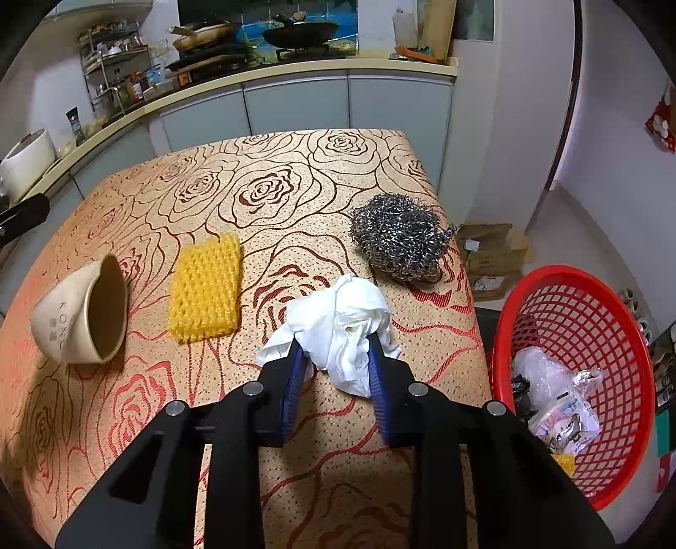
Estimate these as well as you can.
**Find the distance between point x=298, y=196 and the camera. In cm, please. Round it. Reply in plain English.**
The distance between the lens and point x=298, y=196 is 23 cm.

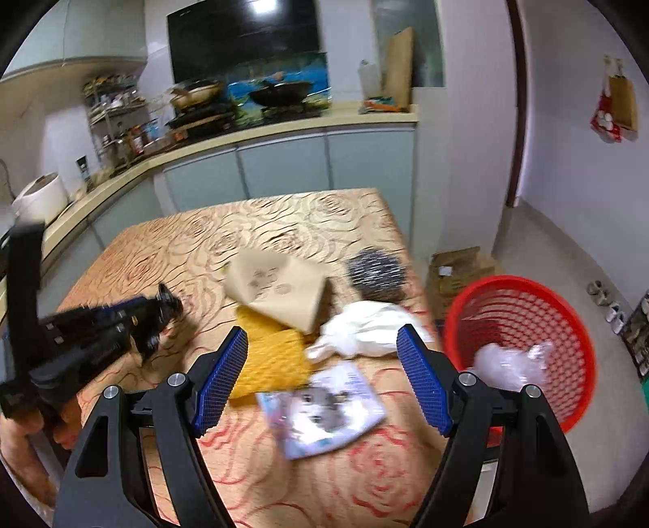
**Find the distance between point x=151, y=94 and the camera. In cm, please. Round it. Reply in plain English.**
The distance between the lens and point x=151, y=94 is 101 cm.

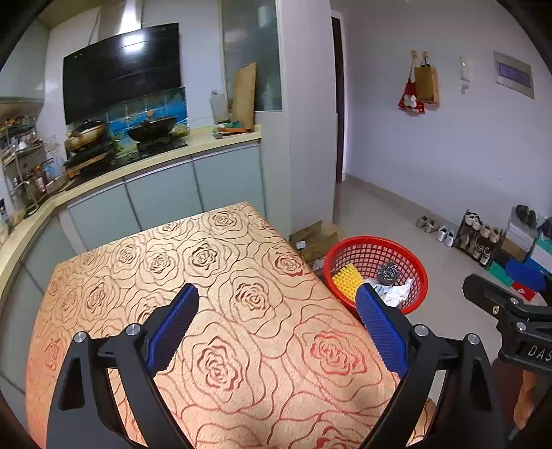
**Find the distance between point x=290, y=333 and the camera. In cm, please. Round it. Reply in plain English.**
The distance between the lens and point x=290, y=333 is 26 cm.

